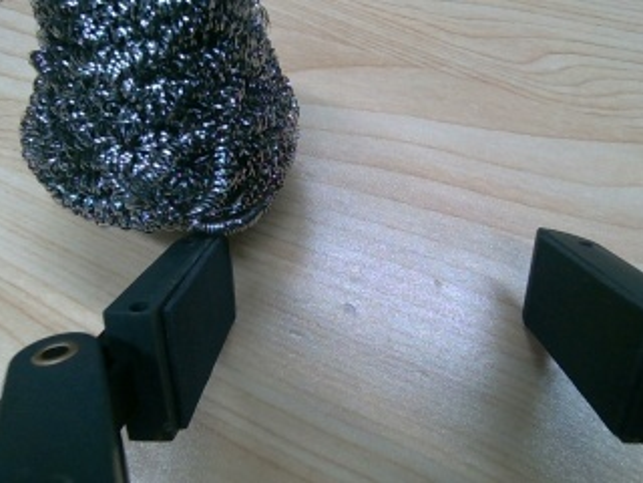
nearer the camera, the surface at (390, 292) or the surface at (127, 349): surface at (127, 349)
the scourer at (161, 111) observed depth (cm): 7.8
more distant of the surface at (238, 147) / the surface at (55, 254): surface at (55, 254)
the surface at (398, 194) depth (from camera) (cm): 12.4
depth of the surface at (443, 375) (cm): 10.0
